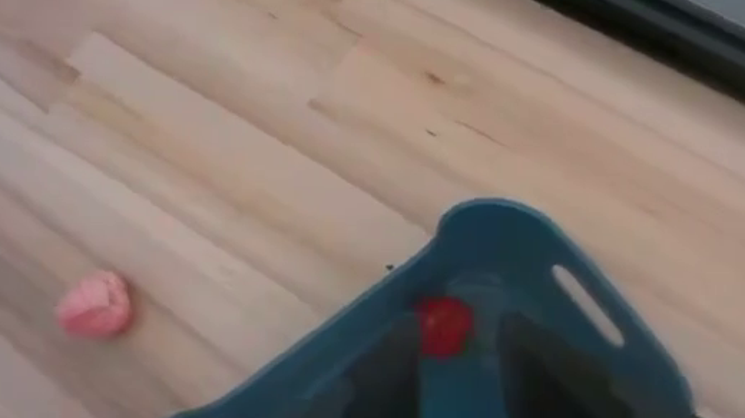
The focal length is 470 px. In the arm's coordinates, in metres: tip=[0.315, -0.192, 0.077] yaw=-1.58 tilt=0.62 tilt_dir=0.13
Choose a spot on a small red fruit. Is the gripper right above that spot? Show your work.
Small red fruit: pixel (444, 327)
Spot straight below the gripper: (469, 344)
Offset right in the image ≈ -0.009 m
Offset up in the image ≈ 0.006 m
Image right, in the arm's axes = (cos(yaw), sin(yaw)) = (cos(-1.58), sin(-1.58)) = (-0.009, -1.000)
Image up, in the arm's axes = (-sin(yaw), cos(yaw)) = (1.000, -0.009)
Move = offset right * image right + offset up * image up = -0.009 * (-0.009, -1.000) + 0.006 * (1.000, -0.009) = (0.006, 0.009) m
New position = tip + move = (0.315, -0.192) + (0.006, 0.009) = (0.321, -0.183) m
Distance to move = sqrt(0.006^2 + 0.009^2) = 0.011 m
Lined up (within 0.02 m)? 0.011 < 0.02, so yes
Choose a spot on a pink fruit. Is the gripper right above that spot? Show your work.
Pink fruit: pixel (95, 302)
Spot straight below the gripper: (469, 344)
Offset right in the image ≈ -0.161 m
Offset up in the image ≈ 0.019 m
Image right, in the arm's axes = (cos(yaw), sin(yaw)) = (cos(-1.58), sin(-1.58)) = (-0.009, -1.000)
Image up, in the arm's axes = (-sin(yaw), cos(yaw)) = (1.000, -0.009)
Move = offset right * image right + offset up * image up = -0.161 * (-0.009, -1.000) + 0.019 * (1.000, -0.009) = (0.020, 0.161) m
New position = tip + move = (0.315, -0.192) + (0.020, 0.161) = (0.335, -0.031) m
Distance to move = sqrt(0.020^2 + 0.161^2) = 0.162 m
Lined up (within 0.02 m)? 0.162 >= 0.02, so no
